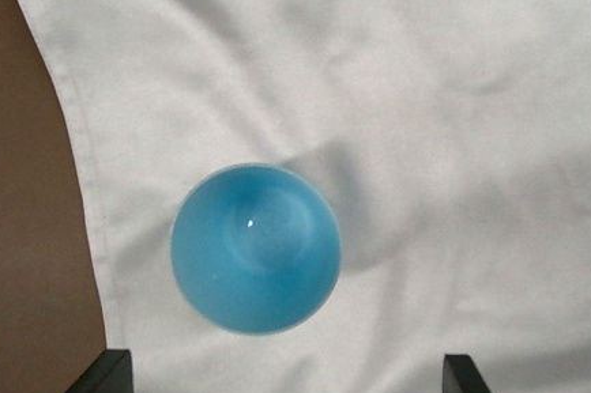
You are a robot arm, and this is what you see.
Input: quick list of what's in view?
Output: round container, cloth, brown surface, gripper tips
Input: How should I move, left or right, to get my gripper in line with the cup @ column 256, row 250?
Output: left
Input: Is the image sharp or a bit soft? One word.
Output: Soft
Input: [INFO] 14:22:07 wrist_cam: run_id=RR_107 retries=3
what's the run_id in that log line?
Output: run_id is RR_107
Input: In the image seen by the wrist camera, must the arm shift upward or downward to aim at the cup @ column 256, row 250?
Output: up
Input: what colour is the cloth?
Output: The cloth is white or very light grey.
